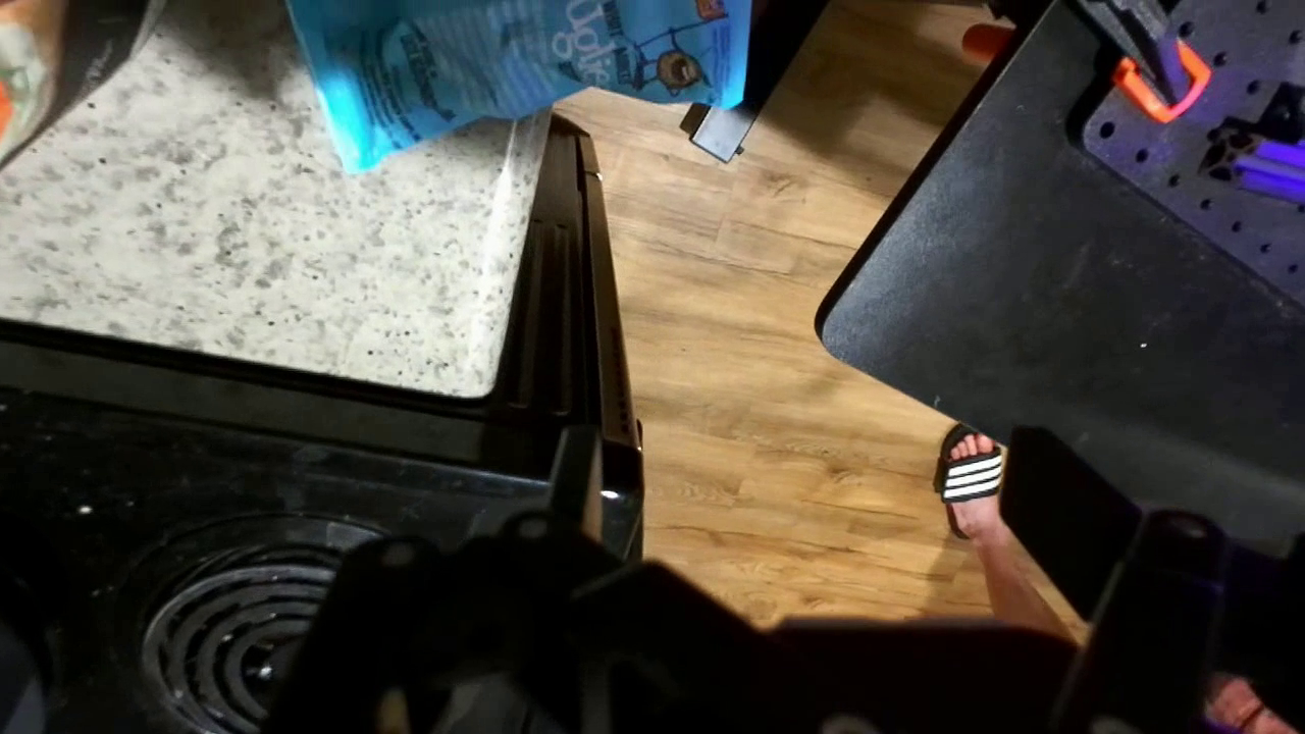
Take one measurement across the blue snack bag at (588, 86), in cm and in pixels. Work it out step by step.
Real size ≈ 17.0 cm
Endpoints: (317, 86), (742, 86)
Size in the image = 742 − 317 = 425 px
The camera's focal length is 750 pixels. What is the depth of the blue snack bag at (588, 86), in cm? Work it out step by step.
Depth = focal length × real size / size in the image = 750 × 17.0 / 425 = 30.0 cm
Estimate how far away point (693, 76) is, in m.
0.30
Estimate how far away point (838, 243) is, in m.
1.32
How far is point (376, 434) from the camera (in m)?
0.35
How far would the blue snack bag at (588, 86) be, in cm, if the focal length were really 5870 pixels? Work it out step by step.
Depth = focal length × real size / size in the image = 5870 × 17.0 / 425 = 234.8 cm
